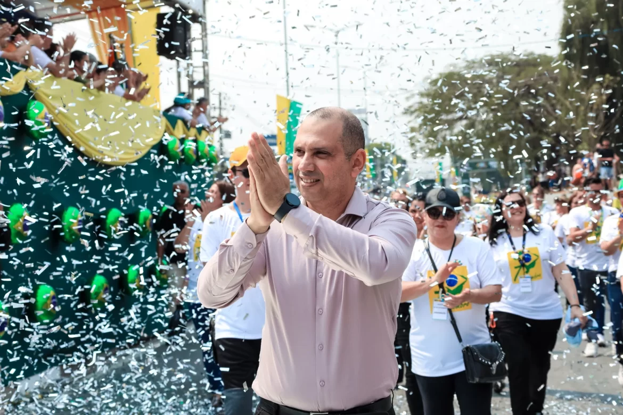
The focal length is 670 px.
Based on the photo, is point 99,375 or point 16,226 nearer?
point 16,226

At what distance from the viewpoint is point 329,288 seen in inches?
92.3

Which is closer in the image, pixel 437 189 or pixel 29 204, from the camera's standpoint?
pixel 437 189

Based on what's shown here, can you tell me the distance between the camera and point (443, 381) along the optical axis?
4363 millimetres

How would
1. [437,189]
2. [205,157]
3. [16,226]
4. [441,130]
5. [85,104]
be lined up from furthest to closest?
1. [441,130]
2. [205,157]
3. [85,104]
4. [16,226]
5. [437,189]

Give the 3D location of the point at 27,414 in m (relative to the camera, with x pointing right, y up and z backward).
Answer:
(-2.56, -1.87, -6.09)

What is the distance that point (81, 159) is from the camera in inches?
307

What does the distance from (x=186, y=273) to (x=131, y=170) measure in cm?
191

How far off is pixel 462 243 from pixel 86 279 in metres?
4.96

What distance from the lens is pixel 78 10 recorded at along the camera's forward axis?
36.8 ft

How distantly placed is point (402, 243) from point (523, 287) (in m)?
3.81

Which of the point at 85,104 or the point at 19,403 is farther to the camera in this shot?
the point at 85,104

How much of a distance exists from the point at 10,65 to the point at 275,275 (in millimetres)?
5196

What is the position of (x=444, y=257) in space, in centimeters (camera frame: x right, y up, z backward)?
(95, -35, -479)

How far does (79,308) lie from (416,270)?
15.0ft

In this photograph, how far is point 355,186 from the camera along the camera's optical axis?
2.57 meters

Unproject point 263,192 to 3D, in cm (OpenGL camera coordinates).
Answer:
(-14, 5, -201)

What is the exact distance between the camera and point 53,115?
7164 millimetres

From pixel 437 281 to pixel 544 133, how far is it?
33228 millimetres

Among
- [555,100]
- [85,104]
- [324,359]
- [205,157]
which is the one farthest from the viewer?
[555,100]

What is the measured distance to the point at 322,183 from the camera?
235 cm

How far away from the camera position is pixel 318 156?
2.31m

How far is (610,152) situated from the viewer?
18547mm
